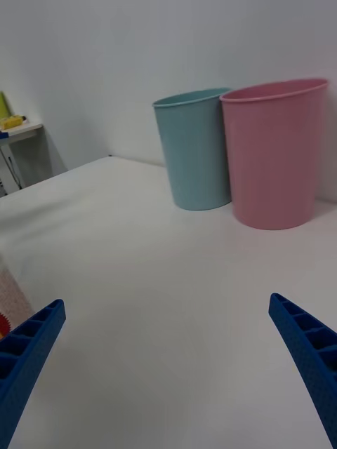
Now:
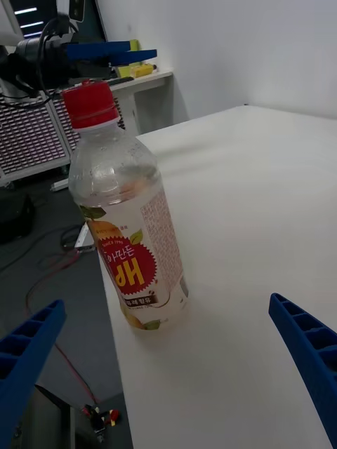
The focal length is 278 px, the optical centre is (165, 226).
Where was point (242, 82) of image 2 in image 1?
[102, 137]
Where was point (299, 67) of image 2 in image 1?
[139, 129]
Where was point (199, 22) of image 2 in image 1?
[56, 86]
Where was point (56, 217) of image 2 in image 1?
out of view
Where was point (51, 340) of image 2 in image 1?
on the gripper
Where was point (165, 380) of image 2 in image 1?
[31, 405]
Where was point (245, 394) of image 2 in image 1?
[87, 392]
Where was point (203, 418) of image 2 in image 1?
[58, 419]
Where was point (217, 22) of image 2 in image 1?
[71, 89]
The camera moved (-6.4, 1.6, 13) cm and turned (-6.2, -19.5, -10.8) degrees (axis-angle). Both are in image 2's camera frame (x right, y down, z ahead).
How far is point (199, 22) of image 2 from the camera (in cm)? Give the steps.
Same point in image 1: (56, 86)
Lens distortion: too large to triangulate
Depth: about 108.1 cm
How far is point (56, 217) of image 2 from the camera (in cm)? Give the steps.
Same point in image 1: out of view, so can't triangulate
Depth: about 243.0 cm
